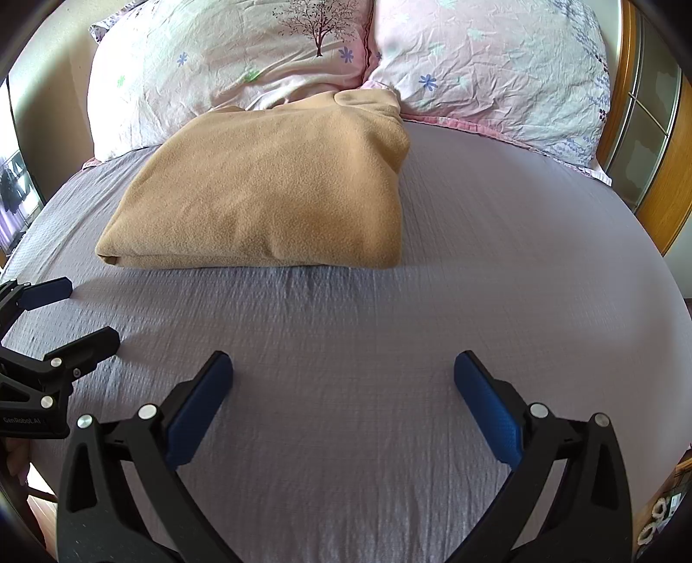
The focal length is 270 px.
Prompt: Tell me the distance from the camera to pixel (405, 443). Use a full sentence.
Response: From where the picture was taken, pixel (405, 443) is about 9.9 centimetres away.

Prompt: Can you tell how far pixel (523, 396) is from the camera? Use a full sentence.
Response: The image puts pixel (523, 396) at a depth of 10.8 centimetres.

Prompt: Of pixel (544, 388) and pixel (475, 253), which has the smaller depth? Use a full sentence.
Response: Weighing pixel (544, 388) against pixel (475, 253) for camera distance, the nearer is pixel (544, 388).

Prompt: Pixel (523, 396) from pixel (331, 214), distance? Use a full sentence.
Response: Going straight from pixel (523, 396) to pixel (331, 214) covers 13.8 centimetres.

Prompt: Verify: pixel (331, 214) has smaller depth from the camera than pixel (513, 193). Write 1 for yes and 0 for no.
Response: 1

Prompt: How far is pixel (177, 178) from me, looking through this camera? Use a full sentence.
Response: From the viewpoint of this photo, pixel (177, 178) is 14.8 centimetres away.

